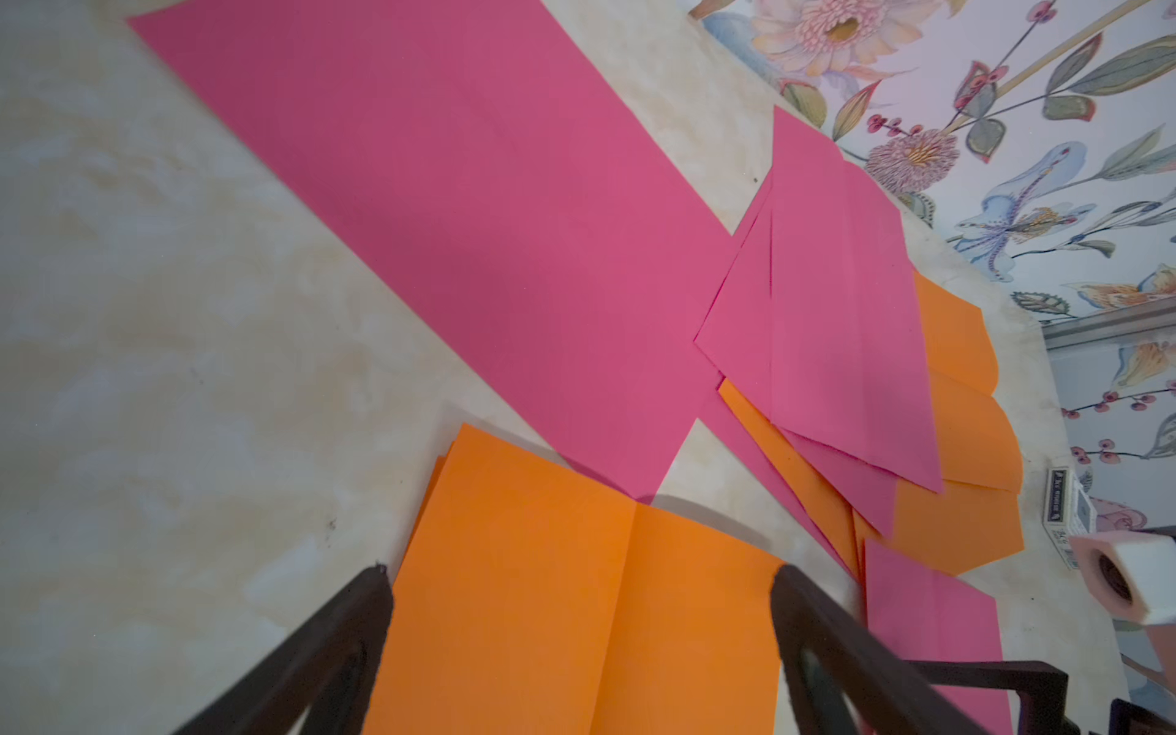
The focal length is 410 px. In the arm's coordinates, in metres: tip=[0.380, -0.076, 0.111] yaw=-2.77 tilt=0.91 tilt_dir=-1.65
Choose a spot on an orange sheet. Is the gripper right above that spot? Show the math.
Orange sheet: at (582, 616)
Going straight down, the gripper lands at: (476, 554)
Gap right in the image ≈ 0.049 m
Gap up in the image ≈ -0.026 m
Image right, in the arm's axes = (cos(yaw), sin(yaw)) = (cos(-2.77), sin(-2.77)) = (-0.932, -0.363)
Image up, in the arm's axes = (-sin(yaw), cos(yaw)) = (0.363, -0.932)
Move = gap right * image right + gap up * image up = 0.049 * (-0.932, -0.363) + (-0.026) * (0.363, -0.932) = (-0.055, 0.006) m
Target = tip + move = (0.380, -0.076) + (-0.055, 0.006) = (0.325, -0.070) m
Distance to move = sqrt((-0.055)^2 + 0.006^2) = 0.055 m
Lined up (within 0.02 m)? 0.055 >= 0.02, so no
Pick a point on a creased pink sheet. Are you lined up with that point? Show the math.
Creased pink sheet: at (435, 118)
Going straight down, the gripper lands at: (476, 554)
Gap right in the image ≈ -0.038 m
Gap up in the image ≈ 0.197 m
Image right, in the arm's axes = (cos(yaw), sin(yaw)) = (cos(-2.77), sin(-2.77)) = (-0.932, -0.363)
Image up, in the arm's axes = (-sin(yaw), cos(yaw)) = (0.363, -0.932)
Move = gap right * image right + gap up * image up = -0.038 * (-0.932, -0.363) + 0.197 * (0.363, -0.932) = (0.107, -0.170) m
Target = tip + move = (0.380, -0.076) + (0.107, -0.170) = (0.487, -0.246) m
Distance to move = sqrt(0.107^2 + (-0.170)^2) = 0.201 m
Lined up (within 0.02 m)? 0.201 >= 0.02, so no
